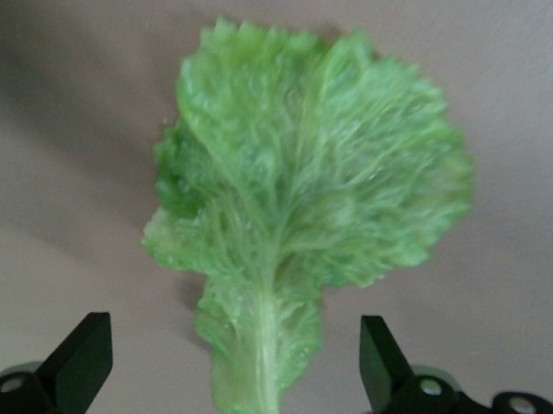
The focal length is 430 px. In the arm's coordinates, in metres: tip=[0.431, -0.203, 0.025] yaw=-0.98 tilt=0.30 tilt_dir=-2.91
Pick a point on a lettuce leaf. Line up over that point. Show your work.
Lettuce leaf: at (314, 165)
Spot straight below the gripper: (239, 324)
Gap right in the picture ≈ 0.027 m
Gap up in the picture ≈ 0.065 m
Picture right, in the arm's axes = (cos(yaw), sin(yaw)) = (cos(-0.98), sin(-0.98)) = (0.557, -0.830)
Picture up, in the arm's axes = (-sin(yaw), cos(yaw)) = (0.830, 0.557)
Move = gap right · picture right + gap up · picture up = 0.027 · (0.557, -0.830) + 0.065 · (0.830, 0.557) = (0.069, 0.014) m
Target = tip + move = (0.431, -0.203) + (0.069, 0.014) = (0.500, -0.189) m
Distance to move = √(0.069² + 0.014²) = 0.070 m
Lined up before moving (within 0.02 m)? 0.070 ≥ 0.02, so no
